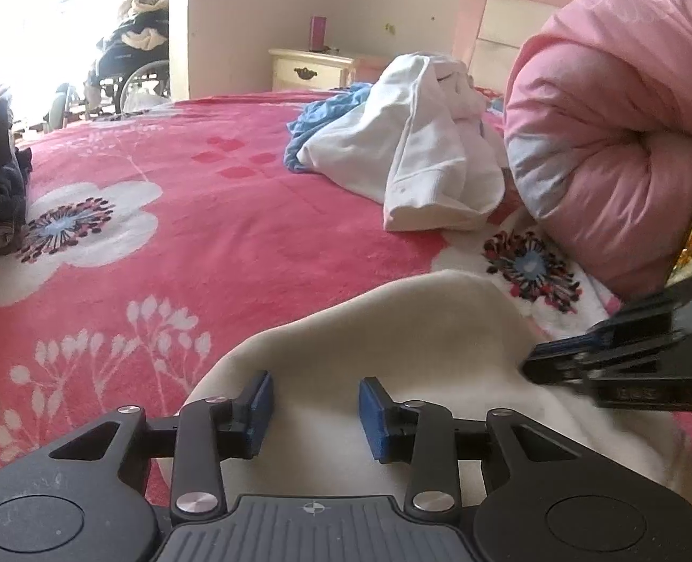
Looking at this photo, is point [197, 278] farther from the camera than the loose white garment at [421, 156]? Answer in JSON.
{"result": false}
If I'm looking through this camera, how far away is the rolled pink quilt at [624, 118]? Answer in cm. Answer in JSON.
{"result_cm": 28.4}
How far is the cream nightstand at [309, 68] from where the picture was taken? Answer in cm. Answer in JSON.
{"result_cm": 137.8}
